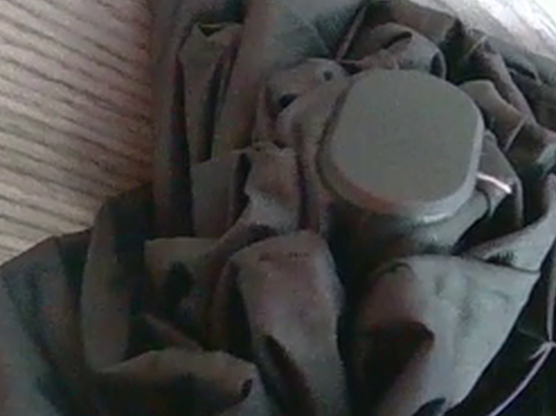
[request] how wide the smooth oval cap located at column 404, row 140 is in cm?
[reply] 1.6 centimetres
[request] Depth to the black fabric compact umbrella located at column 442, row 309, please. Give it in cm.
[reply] 9.1 centimetres
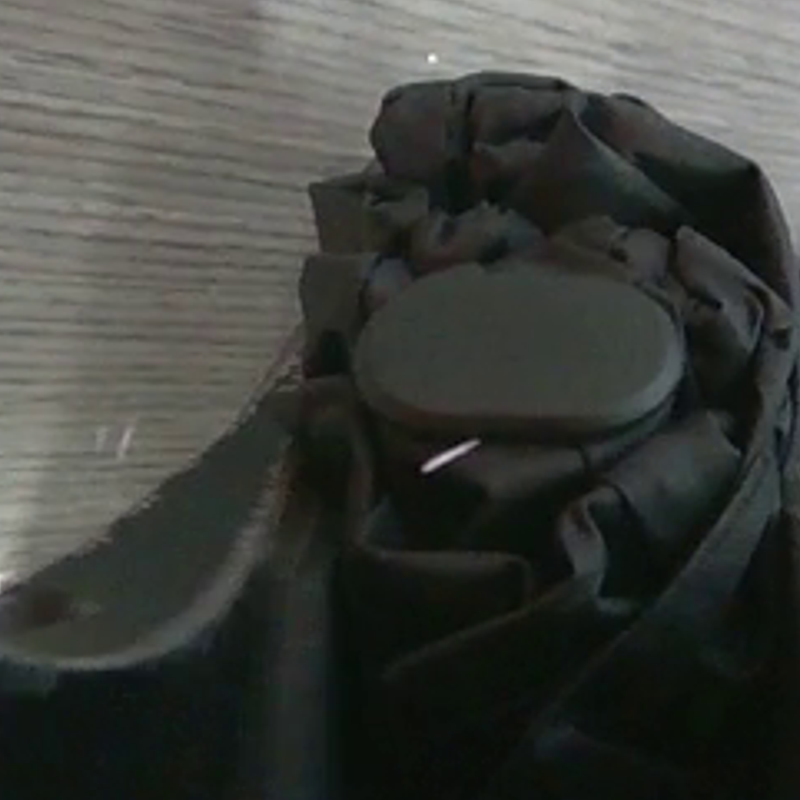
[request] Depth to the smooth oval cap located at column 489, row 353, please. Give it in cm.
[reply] 9.9 centimetres
